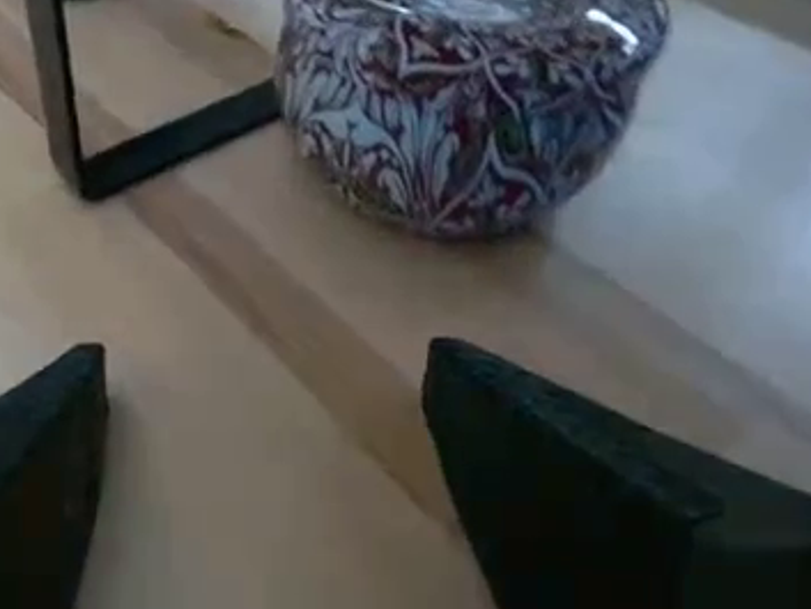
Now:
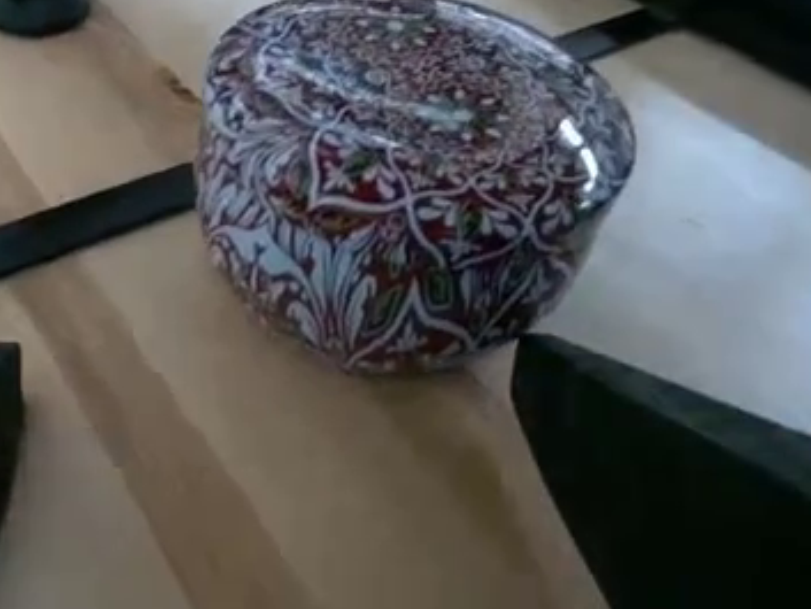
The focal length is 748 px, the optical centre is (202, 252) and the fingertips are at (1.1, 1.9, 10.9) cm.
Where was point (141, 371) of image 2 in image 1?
[253, 253]
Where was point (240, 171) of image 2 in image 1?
[332, 56]
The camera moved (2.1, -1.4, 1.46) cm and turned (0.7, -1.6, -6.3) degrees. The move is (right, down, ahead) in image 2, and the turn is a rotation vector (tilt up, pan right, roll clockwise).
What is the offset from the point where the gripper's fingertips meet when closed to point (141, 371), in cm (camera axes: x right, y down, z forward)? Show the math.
Match in image 1: (253, 253)
Lens distortion: small
With the camera's turn undone = (253, 253) rotated by (-0.7, 1.6, 6.3) degrees = (273, 269)
Shift in x = 273 - 141 = 132 px
Pixels from centre = 273 - 202 = 71 px
Depth = (focal length × move right - pixels from centre × move ahead) / shift = (748 × 2.1 - 71 × 1.46) / 132 = (1570.8 - 103.66) / 132 = 1467.14 / 132 = 11.1 cm
Right of the camera = (x - centre x) × depth / focal length = (141 - 202) × 11.1 / 748 = -0.9 cm
Down from the camera = (y - centre y) × depth / focal length = (371 - 252) × 11.1 / 748 = 1.8 cm
Offset = (right, down, depth) - fingertips = (-0.9, 1.8, 11.1) - (1.1, 1.9, 10.9) = (-2.0, -0.1, 0.2) cm
Between the fingers? yes
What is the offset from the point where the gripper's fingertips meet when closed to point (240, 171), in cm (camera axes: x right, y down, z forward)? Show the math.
Match in image 1: (332, 56)
Lens distortion: small
With the camera's turn undone = (332, 56) rotated by (-0.7, 1.6, 6.3) degrees = (373, 81)
Shift in x = 373 - 240 = 133 px
Pixels from centre = 373 - 202 = 171 px
Depth = (focal length × move right - pixels from centre × move ahead) / shift = (748 × 2.1 - 171 × 1.46) / 133 = (1570.8 - 249.66) / 133 = 1321.14 / 133 = 9.9 cm
Right of the camera = (x - centre x) × depth / focal length = (240 - 202) × 9.9 / 748 = 0.5 cm
Down from the camera = (y - centre y) × depth / focal length = (171 - 252) × 9.9 / 748 = -1.1 cm
Offset = (right, down, depth) - fingertips = (0.5, -1.1, 9.9) - (1.1, 1.9, 10.9) = (-0.6, -3.0, -1.0) cm
Between the fingers? no
